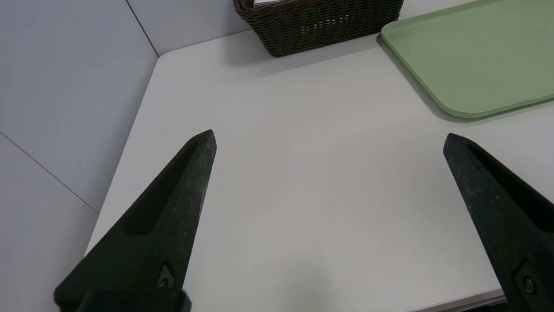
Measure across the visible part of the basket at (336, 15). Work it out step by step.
True size ≈ 26.0 cm
Edge pixels: (240, 16), (397, 16)
Apparent size = 397 − 240 = 157 px
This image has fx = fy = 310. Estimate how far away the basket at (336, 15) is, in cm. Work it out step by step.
Depth = focal length × true size ÷ apparent size = 310 × 26.0 ÷ 157 = 51.3 cm
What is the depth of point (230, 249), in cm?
29.0
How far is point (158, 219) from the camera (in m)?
0.079
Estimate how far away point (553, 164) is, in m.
0.287
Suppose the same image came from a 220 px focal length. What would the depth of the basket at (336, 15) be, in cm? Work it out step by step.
Depth = focal length × true size ÷ apparent size = 220 × 26.0 ÷ 157 = 36.4 cm
